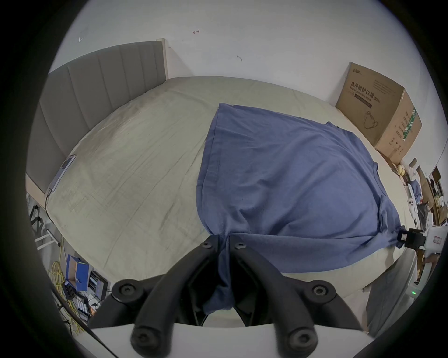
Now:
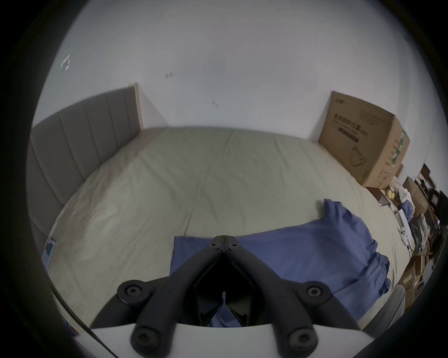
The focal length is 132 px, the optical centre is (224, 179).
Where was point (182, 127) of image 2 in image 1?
[207, 76]
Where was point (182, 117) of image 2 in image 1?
[207, 68]
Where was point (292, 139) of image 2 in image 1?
[310, 96]
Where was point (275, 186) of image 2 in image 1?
[294, 113]
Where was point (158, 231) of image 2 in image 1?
[192, 122]
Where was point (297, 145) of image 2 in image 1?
[315, 101]
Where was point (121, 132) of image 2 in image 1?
[149, 77]
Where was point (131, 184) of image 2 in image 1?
[165, 103]
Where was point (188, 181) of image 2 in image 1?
[219, 100]
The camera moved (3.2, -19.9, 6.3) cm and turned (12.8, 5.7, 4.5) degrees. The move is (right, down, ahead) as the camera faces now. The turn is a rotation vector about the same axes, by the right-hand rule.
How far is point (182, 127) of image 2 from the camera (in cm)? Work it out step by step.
Same point in image 1: (207, 76)
Lens distortion: too large to triangulate
Depth by eye ≈ 87.7 cm
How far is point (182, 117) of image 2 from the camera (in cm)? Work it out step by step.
Same point in image 1: (207, 68)
Lens distortion: too large to triangulate
Depth by eye ≈ 88.4 cm
